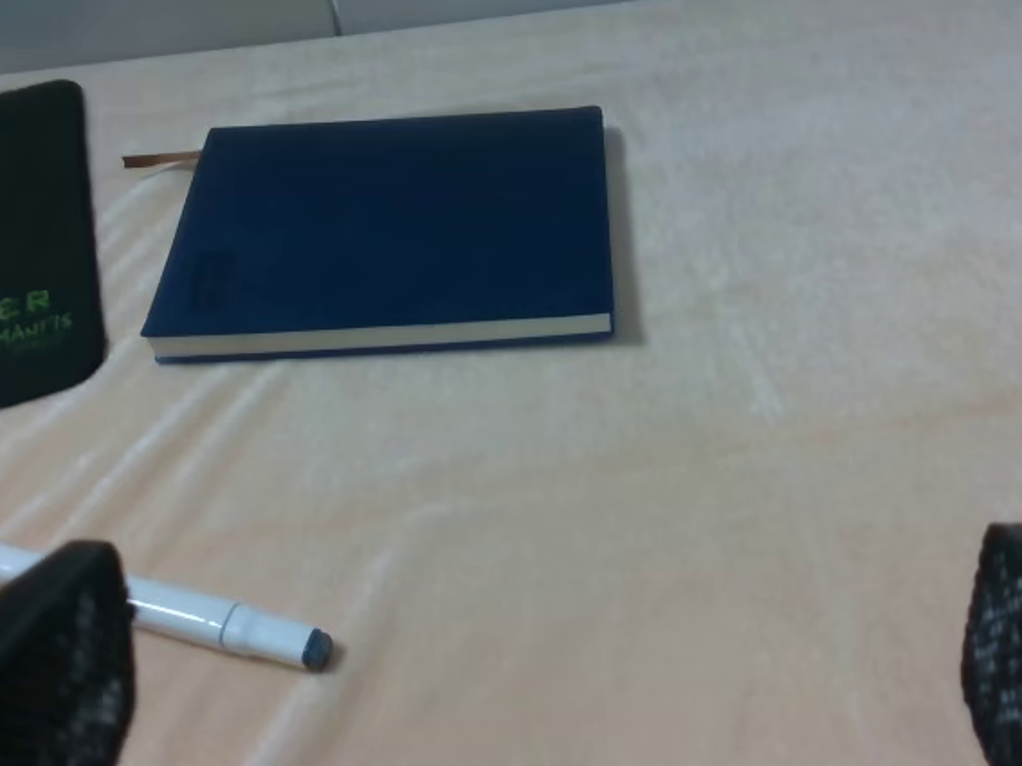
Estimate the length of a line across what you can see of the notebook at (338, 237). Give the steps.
Actual span ≈ 20.9 cm
Opposite edges: (172, 247), (608, 222)
Span in pixels = √((608 - 172)² + (247 - 222)²) = 437 px
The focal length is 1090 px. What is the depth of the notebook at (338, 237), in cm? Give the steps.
Depth = focal length × actual span / span in pixels = 1090 × 20.9 / 437 = 52.1 cm
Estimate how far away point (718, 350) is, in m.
0.477
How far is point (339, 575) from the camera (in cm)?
41.5
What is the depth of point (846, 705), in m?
0.364
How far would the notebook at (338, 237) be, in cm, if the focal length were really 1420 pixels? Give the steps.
Depth = focal length × actual span / span in pixels = 1420 × 20.9 / 437 = 67.9 cm
